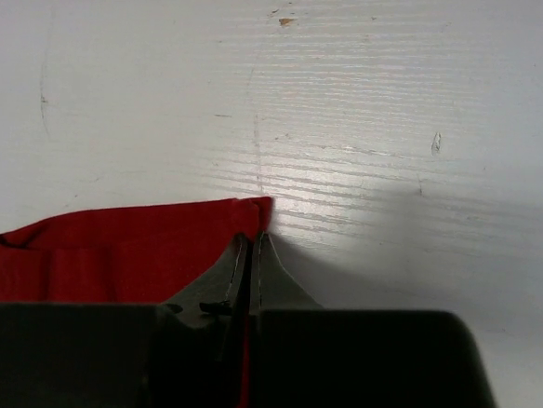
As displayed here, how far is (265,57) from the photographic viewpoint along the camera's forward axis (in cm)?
15.4

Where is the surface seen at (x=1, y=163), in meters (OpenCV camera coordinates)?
(-0.145, -0.022, 0.191)

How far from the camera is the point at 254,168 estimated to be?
0.500 feet

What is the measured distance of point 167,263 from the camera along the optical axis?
0.515 ft

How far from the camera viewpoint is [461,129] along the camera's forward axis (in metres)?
0.133

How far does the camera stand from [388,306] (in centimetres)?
13.6

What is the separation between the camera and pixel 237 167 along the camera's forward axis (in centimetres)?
15.5

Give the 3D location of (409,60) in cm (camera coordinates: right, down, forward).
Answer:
(5.3, -5.5, 13.9)

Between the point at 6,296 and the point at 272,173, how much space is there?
14.8 cm

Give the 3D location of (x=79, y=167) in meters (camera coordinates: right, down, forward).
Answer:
(-0.094, -0.018, 0.177)

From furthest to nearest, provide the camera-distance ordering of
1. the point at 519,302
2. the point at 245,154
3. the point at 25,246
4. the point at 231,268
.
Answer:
the point at 25,246 → the point at 245,154 → the point at 519,302 → the point at 231,268

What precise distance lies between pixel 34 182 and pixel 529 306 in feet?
0.732

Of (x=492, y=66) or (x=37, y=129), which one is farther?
(x=37, y=129)

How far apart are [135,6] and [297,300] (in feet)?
0.543

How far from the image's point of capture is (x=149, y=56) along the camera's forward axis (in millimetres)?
170

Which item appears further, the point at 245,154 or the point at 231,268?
the point at 245,154

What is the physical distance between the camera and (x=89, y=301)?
0.544 ft

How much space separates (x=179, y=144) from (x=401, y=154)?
94 millimetres

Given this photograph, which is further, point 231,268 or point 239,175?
point 239,175

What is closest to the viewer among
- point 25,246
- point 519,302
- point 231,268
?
point 231,268

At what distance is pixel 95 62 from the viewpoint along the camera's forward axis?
17.8 cm

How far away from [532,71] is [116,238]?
0.179 metres

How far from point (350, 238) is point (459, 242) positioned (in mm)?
39
